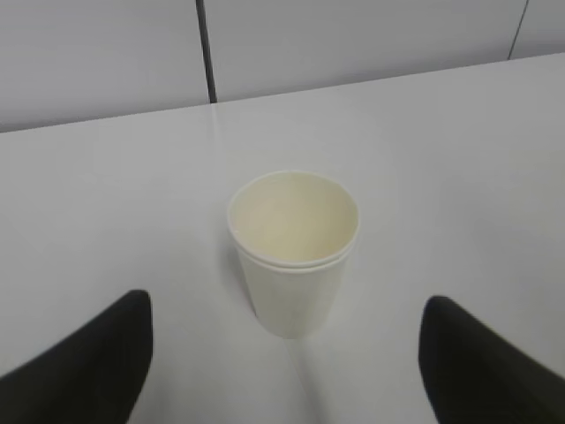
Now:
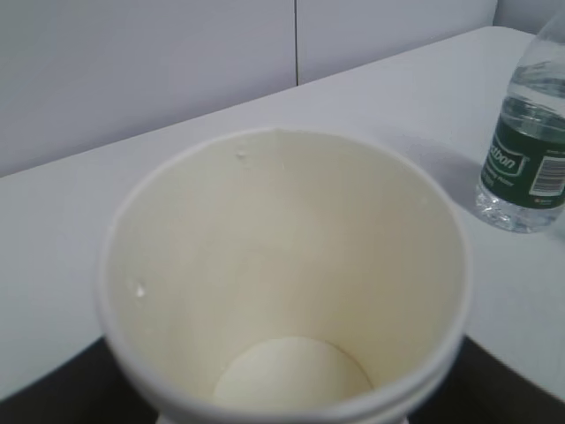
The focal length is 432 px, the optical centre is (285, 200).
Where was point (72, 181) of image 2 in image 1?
[344, 132]
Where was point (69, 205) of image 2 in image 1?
[346, 149]
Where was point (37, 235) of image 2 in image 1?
[329, 166]
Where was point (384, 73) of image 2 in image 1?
out of view
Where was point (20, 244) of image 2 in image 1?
[320, 170]
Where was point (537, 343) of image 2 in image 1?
out of view
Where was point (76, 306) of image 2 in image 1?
[364, 220]
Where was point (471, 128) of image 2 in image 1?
out of view
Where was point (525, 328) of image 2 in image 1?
out of view
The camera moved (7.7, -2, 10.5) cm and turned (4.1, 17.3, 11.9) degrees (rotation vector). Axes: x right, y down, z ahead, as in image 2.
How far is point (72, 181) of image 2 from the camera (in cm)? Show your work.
Same point in image 1: (344, 132)
Lens distortion: small
With the camera's turn undone = (344, 132) rotated by (-4.1, -17.3, -11.9) degrees = (201, 166)
Parallax in x = 201 − 72 = 129 px
Pixels from centre = 201 − 285 = -84 px
Depth = (focal length × move right − pixels from centre × move ahead) ÷ parallax = (432 × 7.7 − (-84) × 10.5) ÷ 129 = (3326.4 − (-882)) ÷ 129 = 4208.4 ÷ 129 = 32.6 cm
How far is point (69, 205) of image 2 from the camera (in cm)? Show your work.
Same point in image 1: (346, 149)
Lens distortion: small
With the camera's turn undone = (346, 149) rotated by (-4.1, -17.3, -11.9) degrees = (207, 182)
Parallax in x = 207 − 69 = 138 px
Pixels from centre = 207 − 285 = -78 px
Depth = (focal length × move right − pixels from centre × move ahead) ÷ parallax = (432 × 7.7 − (-78) × 10.5) ÷ 138 = (3326.4 − (-819)) ÷ 138 = 4145.4 ÷ 138 = 30.0 cm
